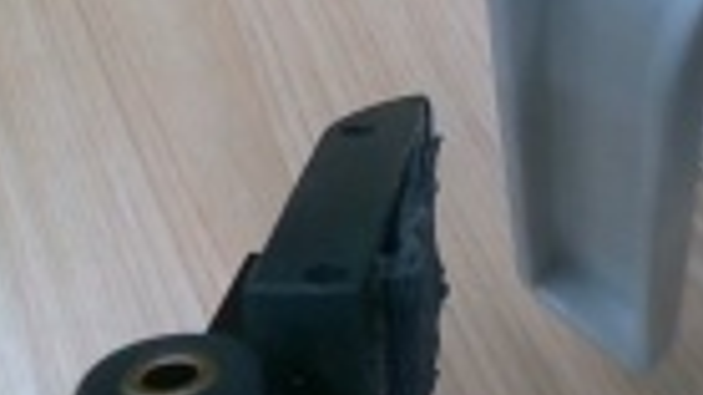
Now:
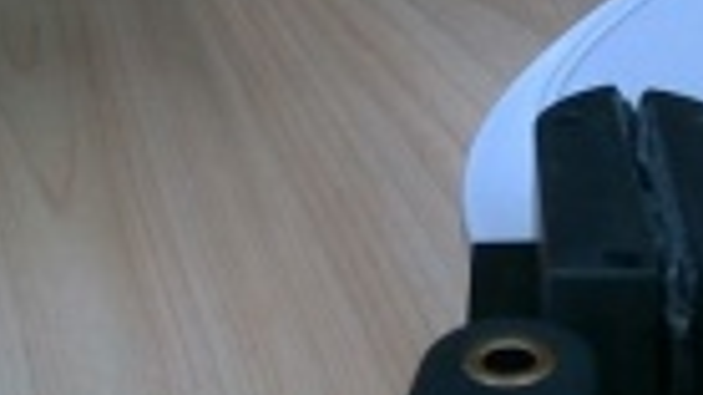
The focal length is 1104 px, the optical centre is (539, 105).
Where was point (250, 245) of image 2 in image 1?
out of view
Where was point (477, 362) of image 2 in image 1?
on the gripper
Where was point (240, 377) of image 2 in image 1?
[312, 5]
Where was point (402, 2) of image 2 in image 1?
out of view
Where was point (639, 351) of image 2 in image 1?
on the gripper
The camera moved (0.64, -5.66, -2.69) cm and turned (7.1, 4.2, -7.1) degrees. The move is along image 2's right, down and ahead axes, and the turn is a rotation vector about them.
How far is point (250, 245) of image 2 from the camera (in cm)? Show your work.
Match in image 1: out of view, so can't triangulate
Depth ~ 25.3 cm
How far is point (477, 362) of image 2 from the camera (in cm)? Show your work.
Match in image 1: it moves with the camera, so can't triangulate
Depth ~ 7.2 cm
